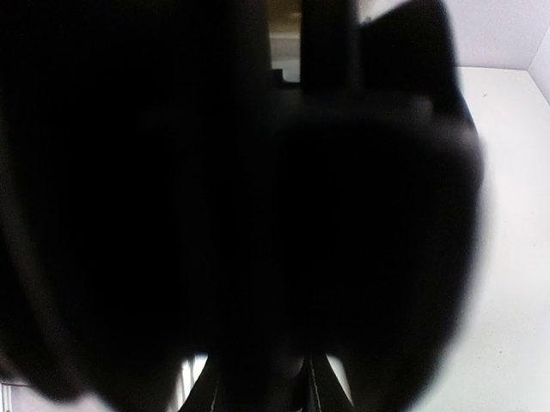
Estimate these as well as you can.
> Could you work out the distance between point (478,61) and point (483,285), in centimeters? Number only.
50.3
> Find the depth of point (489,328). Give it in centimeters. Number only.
31.8
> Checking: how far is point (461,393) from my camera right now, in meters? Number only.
0.290
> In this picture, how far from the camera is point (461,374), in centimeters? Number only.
30.2
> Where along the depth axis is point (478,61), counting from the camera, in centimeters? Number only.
50.3
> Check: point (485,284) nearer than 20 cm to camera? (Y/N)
N
